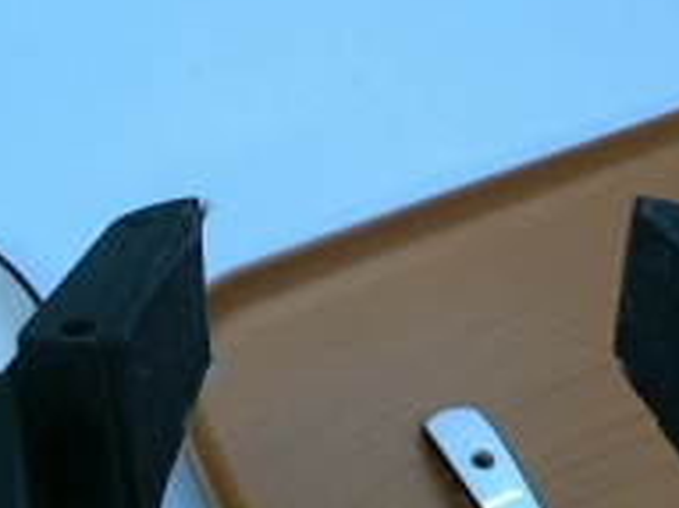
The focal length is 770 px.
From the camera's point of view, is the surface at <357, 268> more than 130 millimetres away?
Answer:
yes
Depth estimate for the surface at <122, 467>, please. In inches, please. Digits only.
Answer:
3.0
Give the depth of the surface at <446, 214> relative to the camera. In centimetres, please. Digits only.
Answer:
24.9
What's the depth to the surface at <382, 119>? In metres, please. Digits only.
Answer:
0.289
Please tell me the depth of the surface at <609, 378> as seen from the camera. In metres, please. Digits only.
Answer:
0.219
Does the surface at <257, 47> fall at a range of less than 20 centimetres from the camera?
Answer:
no
